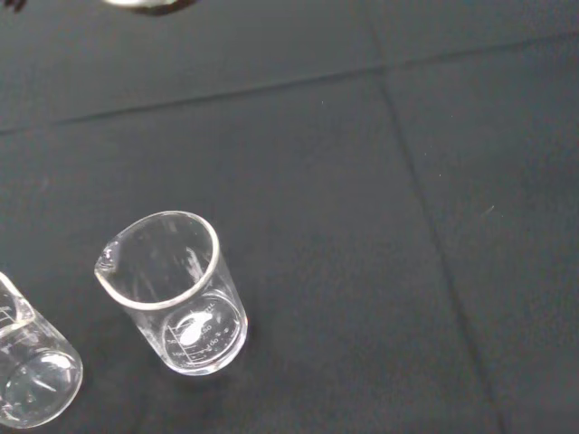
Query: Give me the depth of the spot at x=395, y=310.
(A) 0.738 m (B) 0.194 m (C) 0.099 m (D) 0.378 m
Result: D
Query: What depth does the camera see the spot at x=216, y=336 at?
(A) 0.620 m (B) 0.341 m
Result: B
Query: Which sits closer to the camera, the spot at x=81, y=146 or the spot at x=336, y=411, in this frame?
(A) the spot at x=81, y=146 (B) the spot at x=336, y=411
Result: B
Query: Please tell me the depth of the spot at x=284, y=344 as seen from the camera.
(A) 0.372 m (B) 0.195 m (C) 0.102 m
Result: A
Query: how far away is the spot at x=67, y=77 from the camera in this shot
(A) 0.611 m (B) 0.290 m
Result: A
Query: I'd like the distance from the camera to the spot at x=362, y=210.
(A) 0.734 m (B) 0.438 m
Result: B
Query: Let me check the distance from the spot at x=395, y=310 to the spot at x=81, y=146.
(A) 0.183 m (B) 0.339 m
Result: B
